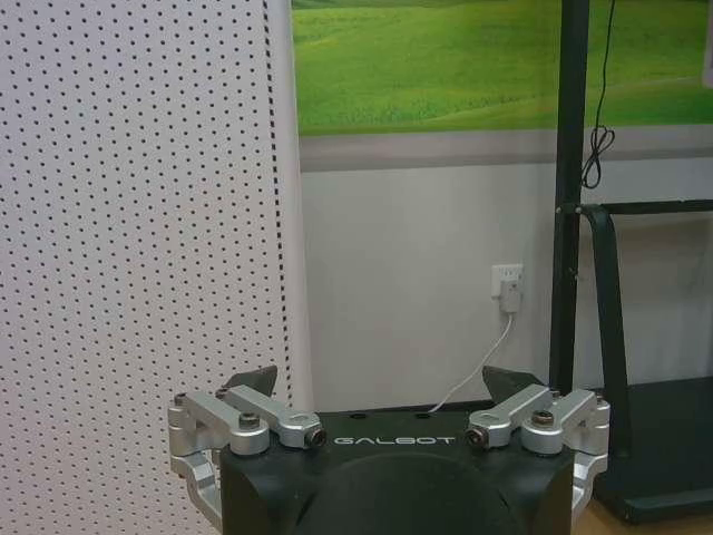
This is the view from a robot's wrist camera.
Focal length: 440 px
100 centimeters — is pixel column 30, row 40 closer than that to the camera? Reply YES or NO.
YES
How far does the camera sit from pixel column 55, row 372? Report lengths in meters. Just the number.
0.562
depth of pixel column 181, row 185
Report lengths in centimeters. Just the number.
54.0
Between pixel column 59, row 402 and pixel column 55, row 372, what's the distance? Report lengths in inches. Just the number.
1.6
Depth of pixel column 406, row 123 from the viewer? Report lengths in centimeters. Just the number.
106.3
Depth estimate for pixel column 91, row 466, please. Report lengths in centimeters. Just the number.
58.7
